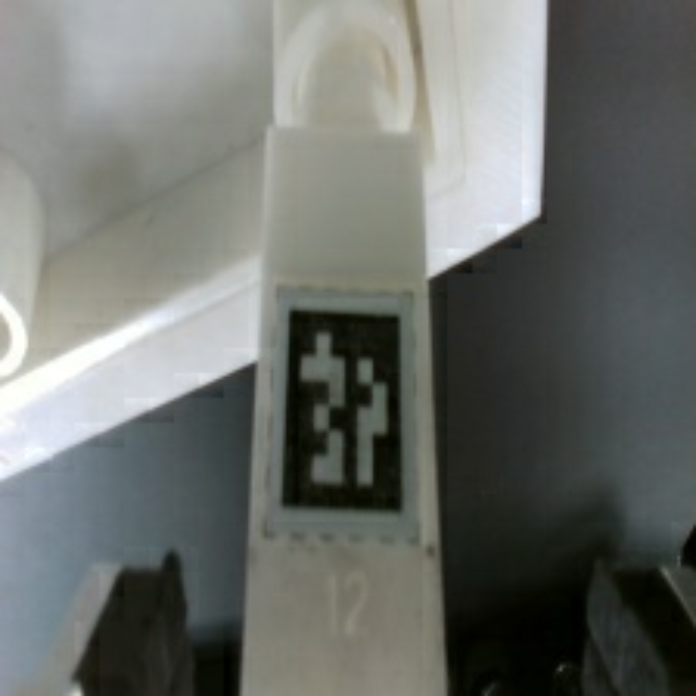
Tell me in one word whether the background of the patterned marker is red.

Black

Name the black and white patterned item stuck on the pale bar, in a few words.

A fiducial marker tag

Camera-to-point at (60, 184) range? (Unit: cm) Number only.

15.7

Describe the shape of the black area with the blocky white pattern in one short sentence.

It is an upright rectangle.

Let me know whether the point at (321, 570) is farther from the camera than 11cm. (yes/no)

no

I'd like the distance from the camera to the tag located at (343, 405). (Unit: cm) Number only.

8.9

